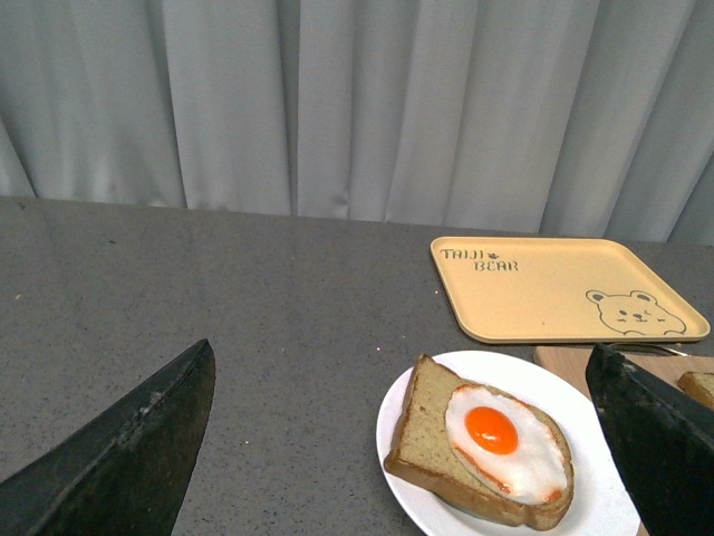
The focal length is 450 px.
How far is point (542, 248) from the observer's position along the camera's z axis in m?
0.693

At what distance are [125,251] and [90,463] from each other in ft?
2.075

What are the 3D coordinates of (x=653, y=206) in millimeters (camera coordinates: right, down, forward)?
(482, -111, 717)

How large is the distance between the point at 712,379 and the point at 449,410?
30.5cm

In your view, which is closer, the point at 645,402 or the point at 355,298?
the point at 645,402

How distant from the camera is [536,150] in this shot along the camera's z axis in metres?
0.659

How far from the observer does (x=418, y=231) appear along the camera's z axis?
732 millimetres

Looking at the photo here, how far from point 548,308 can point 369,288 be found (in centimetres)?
22.9

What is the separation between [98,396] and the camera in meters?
0.404

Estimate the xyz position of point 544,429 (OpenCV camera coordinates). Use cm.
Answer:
(15.3, 12.6, 35.9)

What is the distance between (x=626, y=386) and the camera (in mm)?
85

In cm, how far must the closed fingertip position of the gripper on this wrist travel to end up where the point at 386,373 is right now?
36.0

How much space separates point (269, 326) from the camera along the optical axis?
50.4 cm

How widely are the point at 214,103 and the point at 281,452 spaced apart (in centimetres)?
50.0

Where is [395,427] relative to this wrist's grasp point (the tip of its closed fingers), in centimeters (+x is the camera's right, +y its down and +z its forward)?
(2.2, 10.7, 26.3)

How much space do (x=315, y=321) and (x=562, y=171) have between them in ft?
1.523

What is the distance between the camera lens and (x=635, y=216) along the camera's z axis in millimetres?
733

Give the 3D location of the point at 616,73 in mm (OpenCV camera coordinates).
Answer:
(356, -275, 605)

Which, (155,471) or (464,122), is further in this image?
(464,122)

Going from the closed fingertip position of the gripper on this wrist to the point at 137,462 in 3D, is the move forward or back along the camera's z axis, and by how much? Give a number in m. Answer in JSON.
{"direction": "back", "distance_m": 0.033}

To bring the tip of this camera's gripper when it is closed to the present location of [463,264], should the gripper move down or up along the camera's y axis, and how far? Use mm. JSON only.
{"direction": "up", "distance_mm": 33}

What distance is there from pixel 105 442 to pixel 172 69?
67.1 cm

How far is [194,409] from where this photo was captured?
0.284ft

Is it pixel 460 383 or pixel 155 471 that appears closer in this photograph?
pixel 155 471

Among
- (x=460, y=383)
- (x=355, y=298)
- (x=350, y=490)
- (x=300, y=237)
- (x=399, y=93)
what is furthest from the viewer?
(x=300, y=237)

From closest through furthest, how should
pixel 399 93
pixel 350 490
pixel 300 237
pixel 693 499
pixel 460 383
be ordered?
1. pixel 693 499
2. pixel 350 490
3. pixel 460 383
4. pixel 399 93
5. pixel 300 237

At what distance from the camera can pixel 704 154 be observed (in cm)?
65.3
